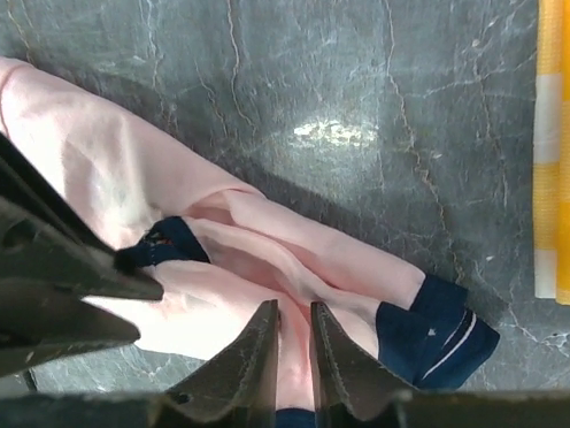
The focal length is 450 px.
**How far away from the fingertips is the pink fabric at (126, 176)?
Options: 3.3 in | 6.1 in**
3.3 in

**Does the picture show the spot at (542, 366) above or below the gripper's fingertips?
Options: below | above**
below

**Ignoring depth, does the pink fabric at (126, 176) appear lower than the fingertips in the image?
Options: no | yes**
no

